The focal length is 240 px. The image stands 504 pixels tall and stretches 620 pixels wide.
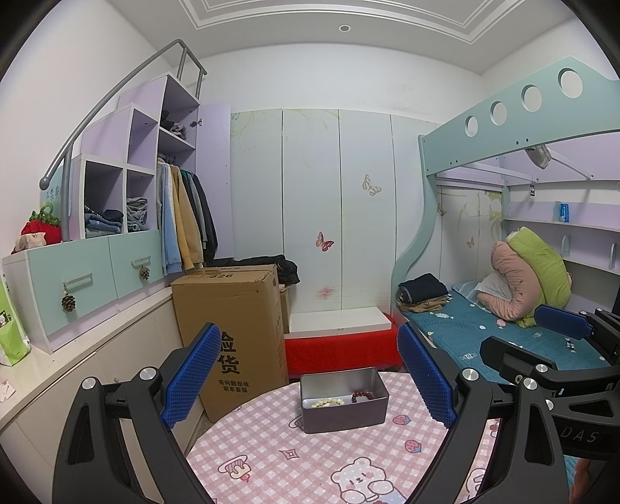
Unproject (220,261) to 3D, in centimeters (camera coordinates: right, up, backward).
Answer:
(-61.5, -1.3, -154.2)

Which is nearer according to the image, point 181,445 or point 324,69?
point 181,445

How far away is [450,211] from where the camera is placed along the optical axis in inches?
64.49

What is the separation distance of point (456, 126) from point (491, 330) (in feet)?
3.926

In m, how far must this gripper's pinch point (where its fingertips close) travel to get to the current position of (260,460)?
0.320

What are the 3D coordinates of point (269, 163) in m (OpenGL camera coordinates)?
(-0.292, 0.667, -1.549)

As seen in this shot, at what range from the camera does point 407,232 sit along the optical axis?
166.6 cm

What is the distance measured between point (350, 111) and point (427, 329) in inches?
61.41

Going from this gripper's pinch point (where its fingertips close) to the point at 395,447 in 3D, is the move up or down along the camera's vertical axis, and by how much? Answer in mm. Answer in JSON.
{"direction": "down", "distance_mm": 265}

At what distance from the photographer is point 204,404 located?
1025 millimetres

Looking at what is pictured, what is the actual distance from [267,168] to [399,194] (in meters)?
0.955

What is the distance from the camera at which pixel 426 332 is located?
1.209 metres

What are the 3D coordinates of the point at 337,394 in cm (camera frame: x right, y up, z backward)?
(5.2, -26.8, -42.5)

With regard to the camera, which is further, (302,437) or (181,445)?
(181,445)

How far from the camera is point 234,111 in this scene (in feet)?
4.816

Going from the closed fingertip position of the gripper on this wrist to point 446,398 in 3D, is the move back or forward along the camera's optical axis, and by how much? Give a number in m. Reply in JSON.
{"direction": "back", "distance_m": 0.069}

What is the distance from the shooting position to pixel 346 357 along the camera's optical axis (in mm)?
1402

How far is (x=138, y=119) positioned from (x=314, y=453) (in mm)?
1398

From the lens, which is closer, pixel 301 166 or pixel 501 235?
pixel 301 166

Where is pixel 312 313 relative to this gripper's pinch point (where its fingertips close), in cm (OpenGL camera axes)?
(0.5, -34.9, -156.5)

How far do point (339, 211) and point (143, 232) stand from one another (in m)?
1.224

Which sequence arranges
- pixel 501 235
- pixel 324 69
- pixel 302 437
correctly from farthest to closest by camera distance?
1. pixel 501 235
2. pixel 324 69
3. pixel 302 437

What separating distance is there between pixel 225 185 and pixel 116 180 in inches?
32.83

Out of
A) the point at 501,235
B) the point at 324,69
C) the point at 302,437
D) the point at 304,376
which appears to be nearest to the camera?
the point at 302,437

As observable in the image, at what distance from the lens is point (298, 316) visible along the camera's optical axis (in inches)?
65.47

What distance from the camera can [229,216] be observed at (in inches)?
60.46

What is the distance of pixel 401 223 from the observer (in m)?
1.654
